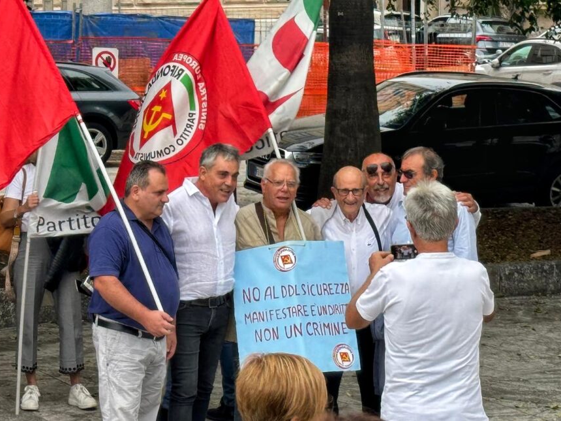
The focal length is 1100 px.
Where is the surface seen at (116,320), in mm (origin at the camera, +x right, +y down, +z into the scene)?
(-795, 534, 5327)

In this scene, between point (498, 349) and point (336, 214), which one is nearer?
point (336, 214)

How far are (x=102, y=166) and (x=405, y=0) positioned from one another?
25773mm

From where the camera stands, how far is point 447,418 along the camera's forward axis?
4278mm

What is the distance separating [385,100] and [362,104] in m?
3.33

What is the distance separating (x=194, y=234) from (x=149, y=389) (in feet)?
2.72

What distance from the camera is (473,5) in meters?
12.7

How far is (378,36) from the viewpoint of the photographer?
2641 cm

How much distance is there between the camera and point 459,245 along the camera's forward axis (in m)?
5.54

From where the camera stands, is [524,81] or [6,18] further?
[524,81]

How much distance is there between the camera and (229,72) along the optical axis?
6510 mm

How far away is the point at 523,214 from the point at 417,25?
1692 centimetres

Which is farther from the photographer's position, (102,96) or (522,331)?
(102,96)

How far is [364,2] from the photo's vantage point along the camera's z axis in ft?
33.2

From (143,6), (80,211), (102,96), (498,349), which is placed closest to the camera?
(80,211)

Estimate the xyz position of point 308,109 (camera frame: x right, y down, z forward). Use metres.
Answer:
(0.57, -2.02, 22.00)

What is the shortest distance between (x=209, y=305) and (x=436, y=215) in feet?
5.79

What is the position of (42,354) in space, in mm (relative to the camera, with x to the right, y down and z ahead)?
(-1773, 1075, 8191)

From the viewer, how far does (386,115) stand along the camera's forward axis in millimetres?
13095

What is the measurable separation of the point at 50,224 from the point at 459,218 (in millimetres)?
2501

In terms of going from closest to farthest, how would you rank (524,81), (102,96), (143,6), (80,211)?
(80,211) < (524,81) < (102,96) < (143,6)

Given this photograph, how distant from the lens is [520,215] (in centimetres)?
1242

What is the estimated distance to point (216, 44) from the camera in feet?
21.4
